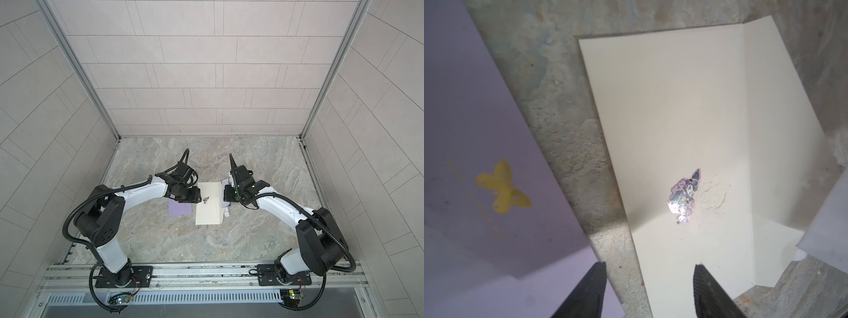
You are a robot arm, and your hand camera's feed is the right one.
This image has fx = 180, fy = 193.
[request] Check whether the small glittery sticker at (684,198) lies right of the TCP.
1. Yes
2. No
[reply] 1. Yes
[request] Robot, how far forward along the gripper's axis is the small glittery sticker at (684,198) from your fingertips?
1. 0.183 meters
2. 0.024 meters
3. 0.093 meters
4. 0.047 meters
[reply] 4. 0.047 meters
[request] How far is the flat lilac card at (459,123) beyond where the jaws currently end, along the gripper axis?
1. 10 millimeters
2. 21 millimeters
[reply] 2. 21 millimeters
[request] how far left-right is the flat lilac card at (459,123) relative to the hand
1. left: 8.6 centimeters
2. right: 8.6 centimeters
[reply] 1. left: 8.6 centimeters
